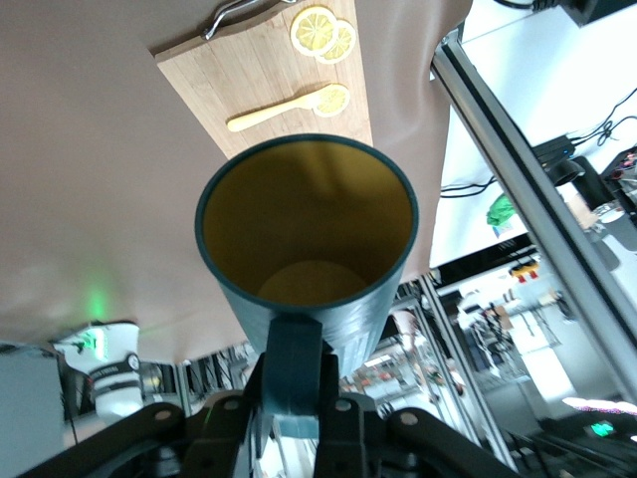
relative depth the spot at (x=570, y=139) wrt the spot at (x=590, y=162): -0.195 meters
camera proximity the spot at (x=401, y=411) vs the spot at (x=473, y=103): The spot at (x=401, y=411)
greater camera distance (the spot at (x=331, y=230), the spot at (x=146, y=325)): The spot at (x=146, y=325)
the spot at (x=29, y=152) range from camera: 0.505 meters
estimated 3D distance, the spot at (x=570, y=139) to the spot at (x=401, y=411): 1.090 meters
